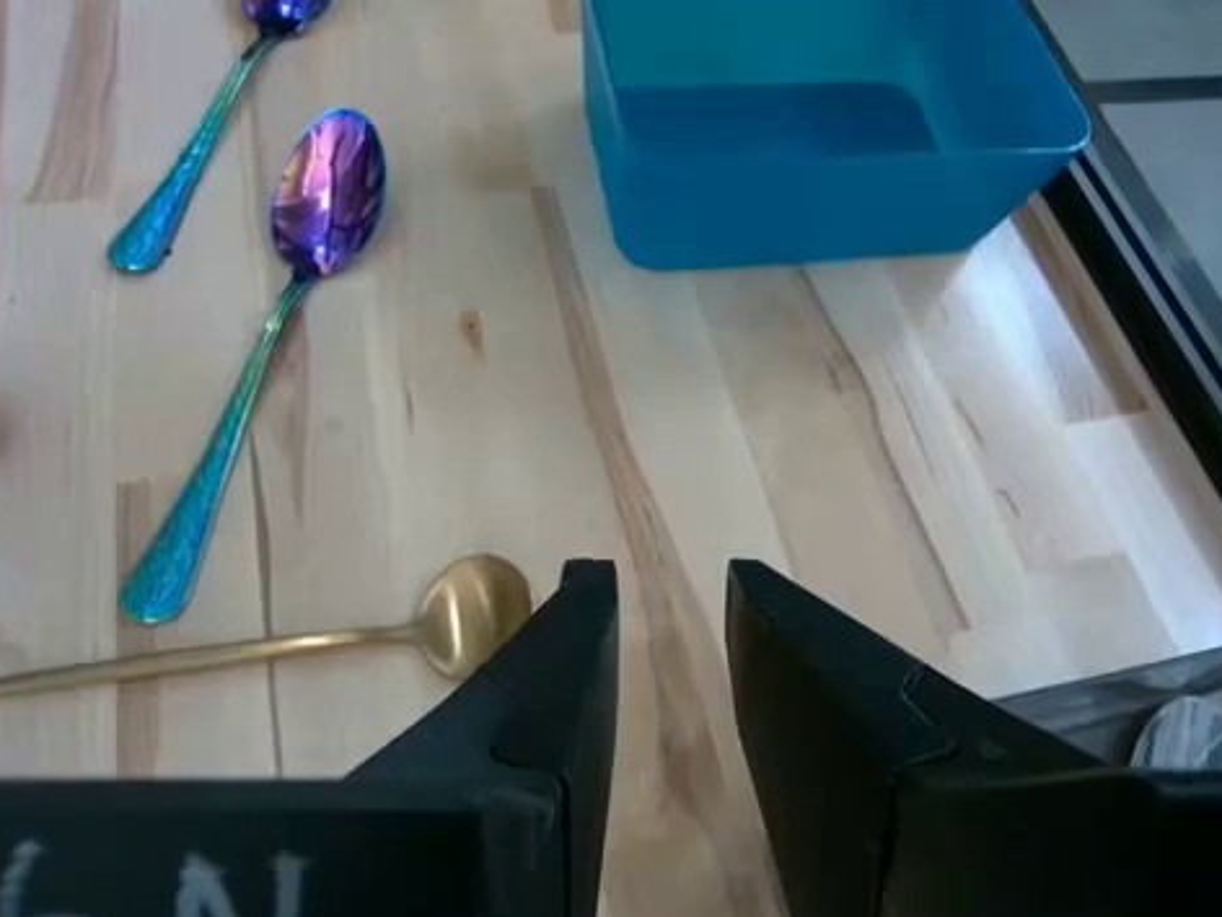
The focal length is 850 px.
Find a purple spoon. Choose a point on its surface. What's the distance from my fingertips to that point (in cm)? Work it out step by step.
Where the fingertips would meet: at (690, 601), depth: about 10.9 cm
Purple spoon: at (330, 195), depth: about 31.3 cm
Ahead = object depth - fingertip depth = 31.3 - 10.9 = 20.4 cm
Right of the fingertips: about -11.4 cm
Down from the fingertips: about -11.6 cm
Straight-line distance = sqrt(ahead^2 + right^2 + down^2) = sqrt(20.4^2 + (-11.4)^2 + (-11.6)^2) = 26.1 cm
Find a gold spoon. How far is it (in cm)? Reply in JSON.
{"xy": [477, 599], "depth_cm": 27.1}
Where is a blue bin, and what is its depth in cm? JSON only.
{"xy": [824, 130], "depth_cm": 39.9}
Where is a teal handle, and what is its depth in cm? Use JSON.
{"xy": [161, 581], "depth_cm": 26.6}
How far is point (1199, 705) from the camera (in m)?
0.274
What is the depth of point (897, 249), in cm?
36.0
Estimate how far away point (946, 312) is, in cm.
35.7
